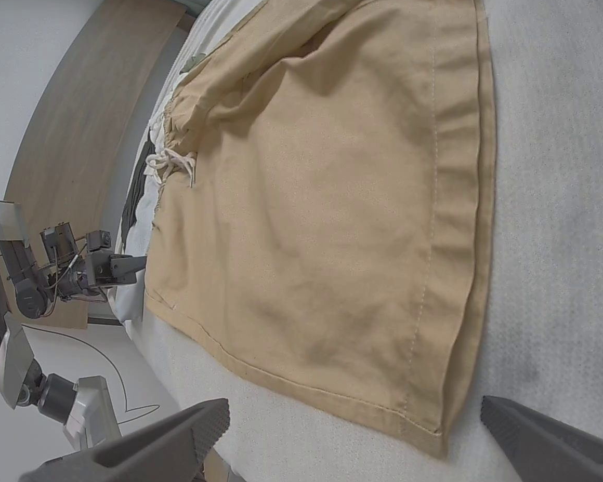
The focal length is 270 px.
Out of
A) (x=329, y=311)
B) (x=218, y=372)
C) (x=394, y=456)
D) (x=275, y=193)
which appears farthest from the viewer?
(x=218, y=372)

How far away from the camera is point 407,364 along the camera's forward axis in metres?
0.093

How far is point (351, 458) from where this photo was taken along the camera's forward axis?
0.336ft

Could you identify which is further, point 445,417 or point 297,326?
point 297,326

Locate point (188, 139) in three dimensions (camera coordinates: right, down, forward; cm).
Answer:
(-14.6, -12.9, 33.3)

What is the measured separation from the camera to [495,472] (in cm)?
5.6

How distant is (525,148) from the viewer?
72mm

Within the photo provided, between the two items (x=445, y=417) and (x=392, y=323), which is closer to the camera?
(x=445, y=417)

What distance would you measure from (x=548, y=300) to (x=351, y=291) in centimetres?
8.2

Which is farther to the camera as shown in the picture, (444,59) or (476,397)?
(444,59)

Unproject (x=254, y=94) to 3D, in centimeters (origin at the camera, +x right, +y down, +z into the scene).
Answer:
(-4.3, -12.5, 22.1)

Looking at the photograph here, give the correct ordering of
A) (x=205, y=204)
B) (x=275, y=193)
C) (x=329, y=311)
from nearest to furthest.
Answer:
(x=329, y=311) < (x=275, y=193) < (x=205, y=204)

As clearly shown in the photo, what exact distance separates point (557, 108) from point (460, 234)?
0.060 metres

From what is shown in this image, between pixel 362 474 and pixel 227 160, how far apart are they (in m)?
0.284

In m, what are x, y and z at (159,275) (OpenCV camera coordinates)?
(-0.175, 0.038, 0.317)

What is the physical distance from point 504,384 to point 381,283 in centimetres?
6.3

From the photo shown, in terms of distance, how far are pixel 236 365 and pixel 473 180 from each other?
0.631 feet

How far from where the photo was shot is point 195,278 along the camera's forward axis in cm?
29.2

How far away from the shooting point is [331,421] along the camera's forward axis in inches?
4.56

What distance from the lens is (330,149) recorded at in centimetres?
15.5

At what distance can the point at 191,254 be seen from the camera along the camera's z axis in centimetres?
31.7

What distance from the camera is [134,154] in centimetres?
101.3

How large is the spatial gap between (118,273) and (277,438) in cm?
36.4
